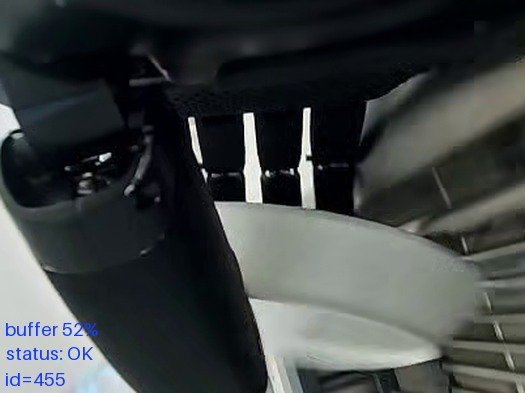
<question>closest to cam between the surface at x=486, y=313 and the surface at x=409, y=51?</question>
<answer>surface at x=409, y=51</answer>
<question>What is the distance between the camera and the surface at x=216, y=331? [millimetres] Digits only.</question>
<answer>67</answer>
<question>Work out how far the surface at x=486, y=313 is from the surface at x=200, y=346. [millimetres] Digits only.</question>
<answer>176</answer>
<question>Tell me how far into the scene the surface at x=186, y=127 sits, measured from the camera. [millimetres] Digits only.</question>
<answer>72</answer>
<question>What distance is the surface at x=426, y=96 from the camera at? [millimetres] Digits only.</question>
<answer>115</answer>
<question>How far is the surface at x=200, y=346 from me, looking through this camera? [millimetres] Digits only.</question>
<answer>66</answer>
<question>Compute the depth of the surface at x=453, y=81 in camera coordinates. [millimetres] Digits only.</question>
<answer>106</answer>
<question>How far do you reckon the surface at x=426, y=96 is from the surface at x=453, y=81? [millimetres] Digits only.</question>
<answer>10</answer>
